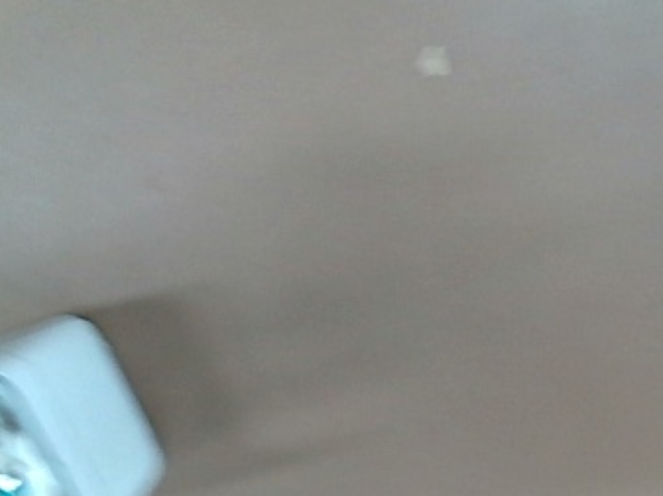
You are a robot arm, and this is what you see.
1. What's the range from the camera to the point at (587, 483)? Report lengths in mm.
537
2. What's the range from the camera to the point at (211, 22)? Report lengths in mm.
506
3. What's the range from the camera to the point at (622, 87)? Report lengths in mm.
466
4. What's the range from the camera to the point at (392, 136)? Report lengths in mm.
502
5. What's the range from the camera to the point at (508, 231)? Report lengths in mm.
502
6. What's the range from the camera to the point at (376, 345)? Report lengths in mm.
540
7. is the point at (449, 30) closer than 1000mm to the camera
Yes
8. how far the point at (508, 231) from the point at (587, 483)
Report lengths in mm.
202
